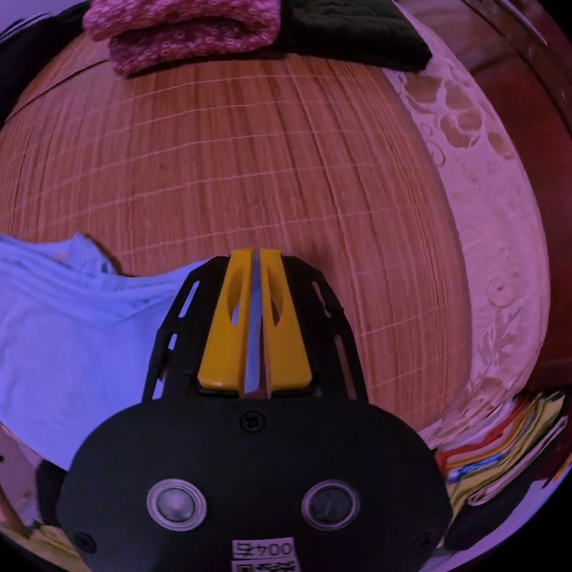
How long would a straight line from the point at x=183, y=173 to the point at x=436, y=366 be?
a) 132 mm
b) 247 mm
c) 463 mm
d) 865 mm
c
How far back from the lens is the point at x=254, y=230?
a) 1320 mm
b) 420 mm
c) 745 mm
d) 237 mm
d
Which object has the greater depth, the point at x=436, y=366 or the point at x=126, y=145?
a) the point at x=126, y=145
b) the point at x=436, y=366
b
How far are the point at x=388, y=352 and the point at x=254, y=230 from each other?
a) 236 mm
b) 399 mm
a
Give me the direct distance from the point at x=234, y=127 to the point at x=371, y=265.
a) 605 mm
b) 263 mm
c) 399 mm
b
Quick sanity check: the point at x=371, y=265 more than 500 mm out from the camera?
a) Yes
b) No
b
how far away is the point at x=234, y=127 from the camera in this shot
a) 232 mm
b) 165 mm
a
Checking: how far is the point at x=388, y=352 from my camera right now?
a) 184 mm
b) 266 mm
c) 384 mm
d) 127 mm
b
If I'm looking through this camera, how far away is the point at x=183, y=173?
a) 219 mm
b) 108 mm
a
